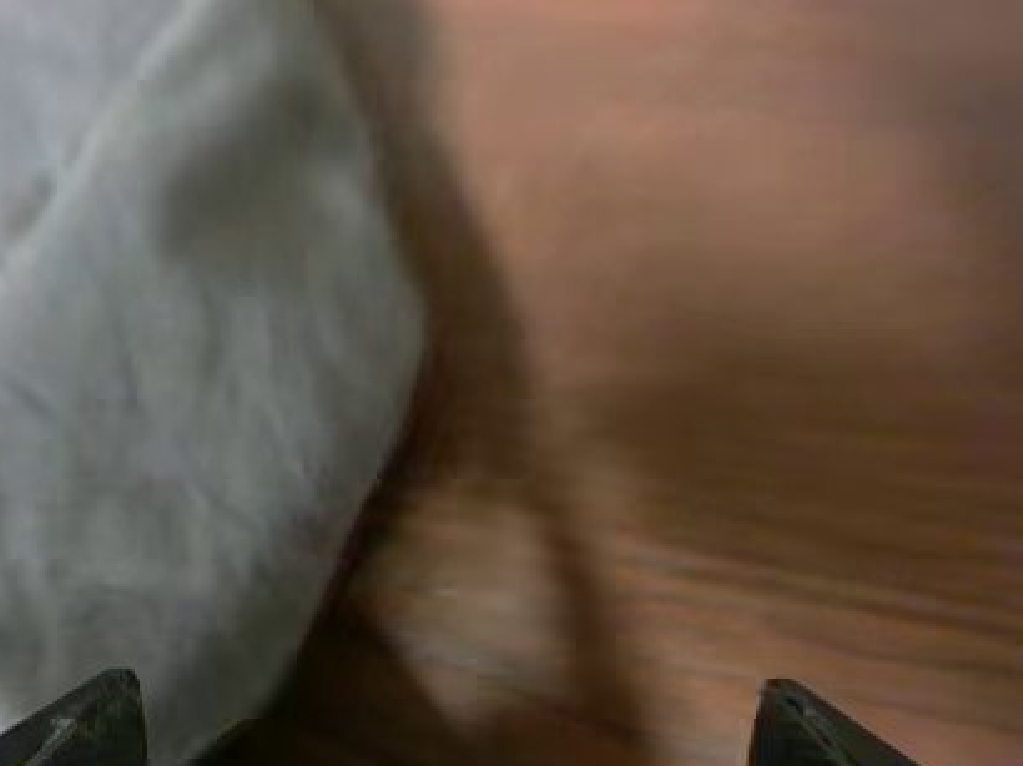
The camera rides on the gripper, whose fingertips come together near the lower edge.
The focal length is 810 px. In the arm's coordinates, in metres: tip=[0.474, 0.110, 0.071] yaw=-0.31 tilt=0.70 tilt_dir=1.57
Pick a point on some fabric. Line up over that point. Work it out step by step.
Fabric: at (43, 325)
Where the gripper would land: (542, 699)
Gap right in the picture: about -0.099 m
Gap up in the picture: about 0.076 m
Picture right, in the arm's axes = (cos(yaw), sin(yaw)) = (cos(-0.31), sin(-0.31)) = (0.952, -0.305)
Picture up, in the arm's axes = (-sin(yaw), cos(yaw)) = (0.305, 0.952)
Move = gap right * picture right + gap up * picture up = -0.099 * (0.952, -0.305) + 0.076 * (0.305, 0.952) = (-0.071, 0.103) m
New position = tip + move = (0.474, 0.110) + (-0.071, 0.103) = (0.403, 0.213) m
Distance to move = sqrt((-0.071)^2 + 0.103^2) = 0.125 m
Lined up already (within 0.02 m)? 0.125 >= 0.02, so no
